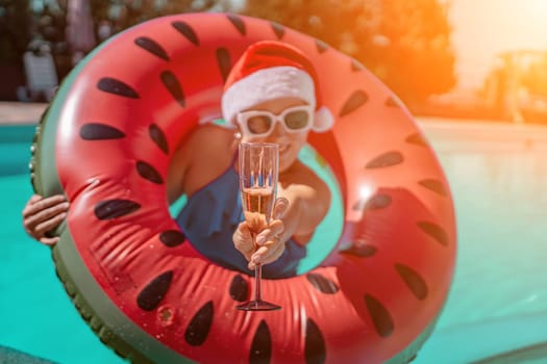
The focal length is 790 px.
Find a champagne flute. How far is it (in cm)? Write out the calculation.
Pixel: (258, 201)
Endpoints: (258, 143), (258, 309)
Apparent size = 309 - 143 = 166 px
Actual size ≈ 23.3 cm
Depth = focal length * actual size / apparent size = 790 * 23.3 / 166 = 110.9 cm
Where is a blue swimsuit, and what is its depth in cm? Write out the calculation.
Pixel: (221, 226)
Endpoints: (190, 198), (292, 276)
Apparent size = sqrt((292 - 190)^2 + (276 - 198)^2) = 128 px
Actual size ≈ 27.0 cm
Depth = focal length * actual size / apparent size = 790 * 27.0 / 128 = 166.6 cm
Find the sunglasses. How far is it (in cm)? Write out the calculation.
Pixel: (270, 119)
Endpoints: (239, 123), (312, 117)
Apparent size = sqrt((312 - 239)^2 + (123 - 117)^2) = 73 px
Actual size ≈ 14.1 cm
Depth = focal length * actual size / apparent size = 790 * 14.1 / 73 = 152.6 cm
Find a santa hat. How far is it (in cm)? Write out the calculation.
Pixel: (273, 81)
Endpoints: (229, 74), (318, 88)
Apparent size = sqrt((318 - 229)^2 + (88 - 74)^2) = 90 px
Actual size ≈ 17.3 cm
Depth = focal length * actual size / apparent size = 790 * 17.3 / 90 = 151.9 cm
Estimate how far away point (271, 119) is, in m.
1.50
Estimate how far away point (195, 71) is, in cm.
160.6
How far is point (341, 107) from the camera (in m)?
1.67
